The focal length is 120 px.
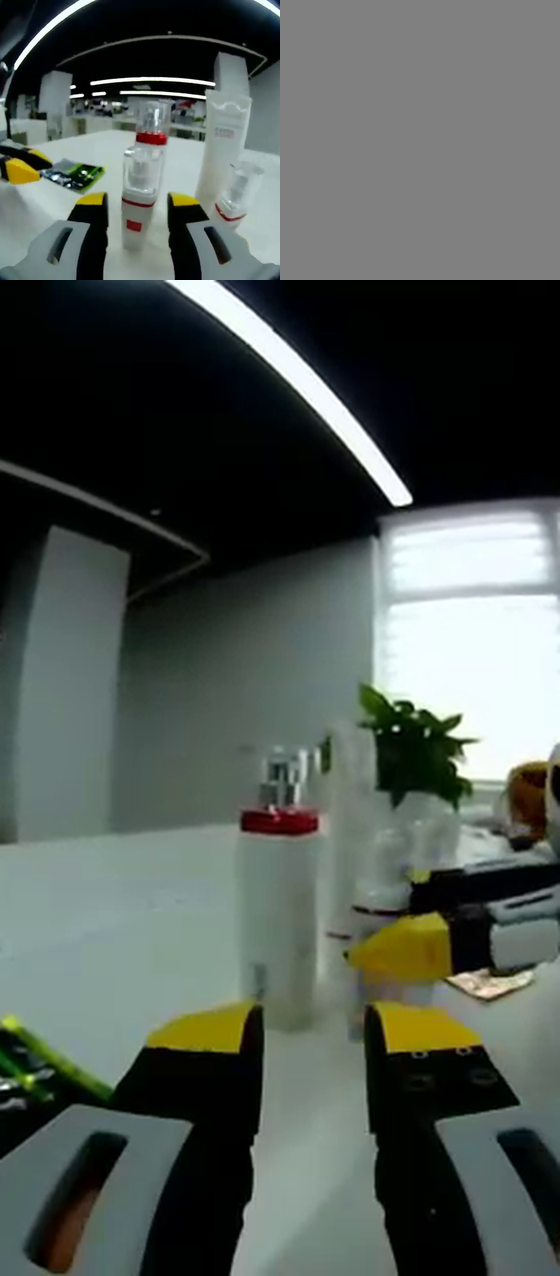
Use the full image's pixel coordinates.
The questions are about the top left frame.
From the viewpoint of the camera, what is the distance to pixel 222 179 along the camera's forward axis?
4.36 inches

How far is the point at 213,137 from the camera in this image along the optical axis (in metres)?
0.117

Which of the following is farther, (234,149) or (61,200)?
(61,200)

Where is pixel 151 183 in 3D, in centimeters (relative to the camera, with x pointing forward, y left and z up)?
(8.8, -0.9, -3.2)

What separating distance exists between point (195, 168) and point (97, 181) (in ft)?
0.949

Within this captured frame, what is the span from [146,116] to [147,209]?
9.5 centimetres

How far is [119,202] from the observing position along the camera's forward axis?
0.194 metres

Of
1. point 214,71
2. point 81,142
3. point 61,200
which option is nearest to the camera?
point 61,200

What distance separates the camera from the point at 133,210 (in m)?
0.088

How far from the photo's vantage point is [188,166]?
0.381m

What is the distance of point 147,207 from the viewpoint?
0.085 meters

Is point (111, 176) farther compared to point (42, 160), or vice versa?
point (111, 176)

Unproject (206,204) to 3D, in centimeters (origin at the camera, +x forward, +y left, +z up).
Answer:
(12.4, -8.3, -8.1)

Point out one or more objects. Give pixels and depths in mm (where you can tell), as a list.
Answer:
- taller pump bottle [151, 125]: 133 mm
- small clear-capped bottle [235, 195]
- white table [24, 216]
- tall white tube [223, 146]: 109 mm
- short red-banded bottle [142, 192]: 87 mm

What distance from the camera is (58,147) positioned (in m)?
0.456

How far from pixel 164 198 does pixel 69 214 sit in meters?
0.171

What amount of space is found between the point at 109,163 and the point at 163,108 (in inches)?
11.19

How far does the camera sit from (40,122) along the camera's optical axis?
1.477 m
